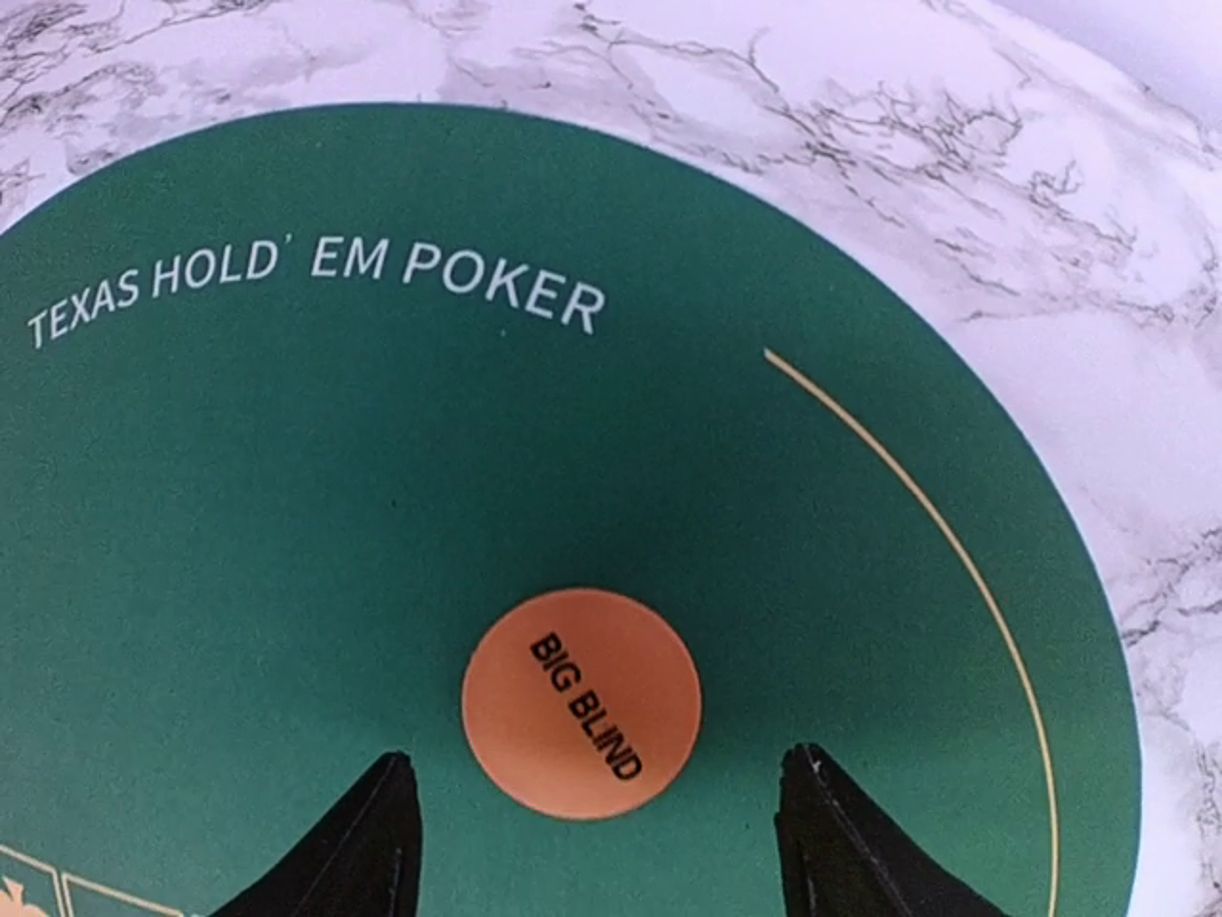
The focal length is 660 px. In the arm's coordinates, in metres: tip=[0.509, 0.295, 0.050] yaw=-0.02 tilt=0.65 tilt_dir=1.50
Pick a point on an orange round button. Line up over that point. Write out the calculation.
Orange round button: pixel (583, 682)
Spot straight below the gripper: (594, 740)
Gap right in the picture ≈ -0.002 m
Gap up in the picture ≈ 0.012 m
Picture right, in the arm's axes = (cos(yaw), sin(yaw)) = (cos(-0.02), sin(-0.02)) = (1.000, -0.020)
Picture up, in the arm's axes = (-sin(yaw), cos(yaw)) = (0.020, 1.000)
Move = gap right · picture right + gap up · picture up = -0.002 · (1.000, -0.020) + 0.012 · (0.020, 1.000) = (-0.002, 0.012) m
New position = tip + move = (0.509, 0.295) + (-0.002, 0.012) = (0.507, 0.307) m
Length of the move = √((-0.002)² + 0.012²) = 0.012 m
Already lined up (within 0.02 m)? 0.012 < 0.02, so yes
